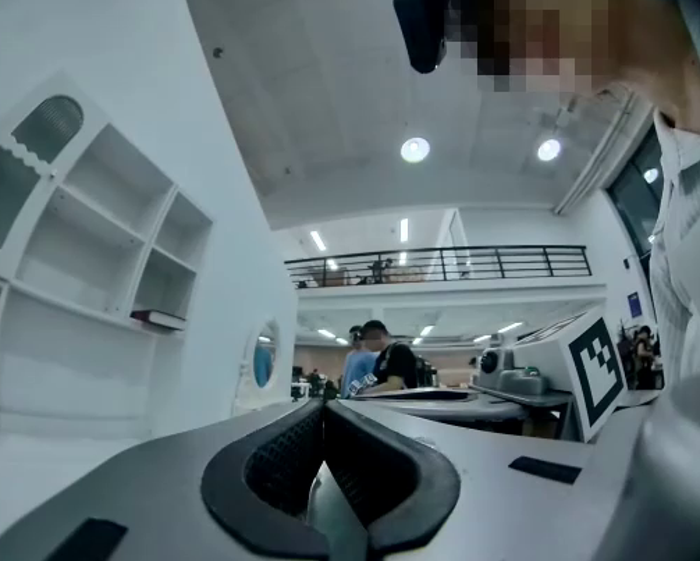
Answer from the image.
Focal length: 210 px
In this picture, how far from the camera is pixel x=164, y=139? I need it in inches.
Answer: 30.7 inches or so.
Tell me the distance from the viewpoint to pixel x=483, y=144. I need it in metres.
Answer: 3.529 metres from the camera.
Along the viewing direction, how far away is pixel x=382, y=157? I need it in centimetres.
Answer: Approximately 399.4 centimetres.
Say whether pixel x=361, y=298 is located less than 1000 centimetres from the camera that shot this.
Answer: Yes.
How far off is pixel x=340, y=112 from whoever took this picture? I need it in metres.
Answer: It's about 3.171 metres away.
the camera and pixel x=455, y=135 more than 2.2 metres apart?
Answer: Yes.
